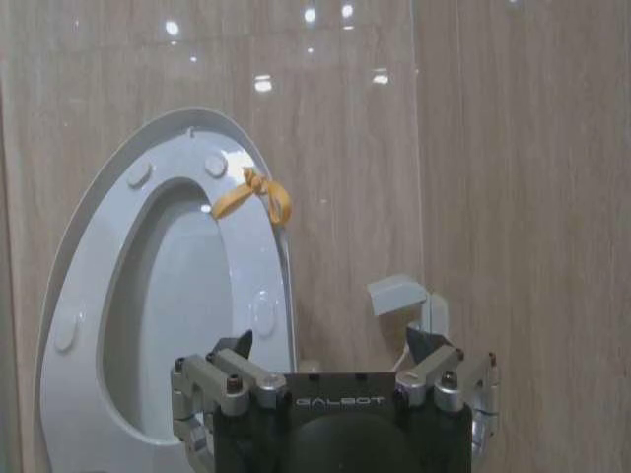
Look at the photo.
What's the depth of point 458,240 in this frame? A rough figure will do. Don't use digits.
sixty-seven centimetres
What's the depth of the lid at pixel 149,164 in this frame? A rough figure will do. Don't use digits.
fifty-three centimetres
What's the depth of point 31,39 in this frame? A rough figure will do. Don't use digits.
eighty-four centimetres
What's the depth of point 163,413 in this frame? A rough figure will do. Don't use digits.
forty-nine centimetres
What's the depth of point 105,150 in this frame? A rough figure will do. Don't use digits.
eighty-two centimetres
